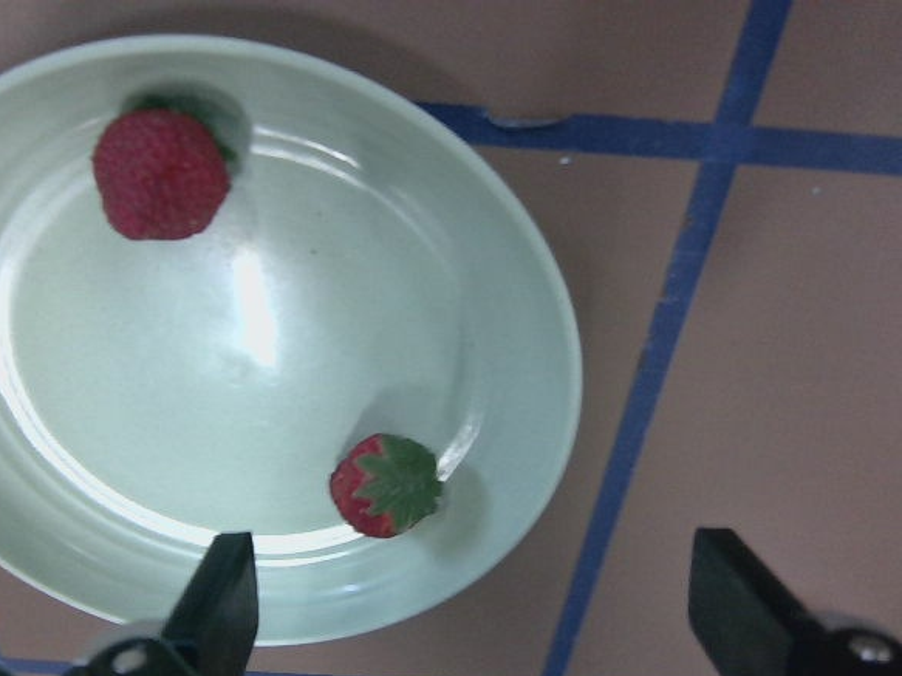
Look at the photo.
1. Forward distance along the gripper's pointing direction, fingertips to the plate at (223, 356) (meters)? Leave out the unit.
0.061
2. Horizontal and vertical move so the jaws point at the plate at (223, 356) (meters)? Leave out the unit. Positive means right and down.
[-0.071, -0.030]
